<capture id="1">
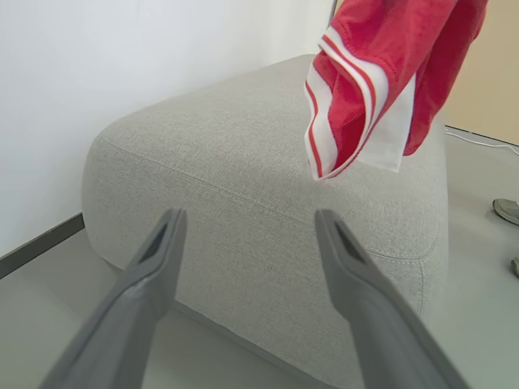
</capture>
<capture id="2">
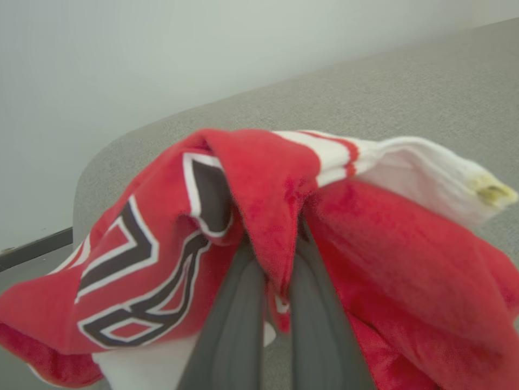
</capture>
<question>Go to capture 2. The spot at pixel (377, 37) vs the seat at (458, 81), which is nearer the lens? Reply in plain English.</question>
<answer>The seat at (458, 81) is closer to the camera.</answer>
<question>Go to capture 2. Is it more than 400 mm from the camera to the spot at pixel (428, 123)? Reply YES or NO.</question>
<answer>NO</answer>
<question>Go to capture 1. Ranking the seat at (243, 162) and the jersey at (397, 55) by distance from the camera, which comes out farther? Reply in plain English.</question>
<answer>The seat is deeper.</answer>
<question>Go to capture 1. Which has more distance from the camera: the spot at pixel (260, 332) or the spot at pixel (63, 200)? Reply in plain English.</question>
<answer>The spot at pixel (63, 200) is the farther one.</answer>
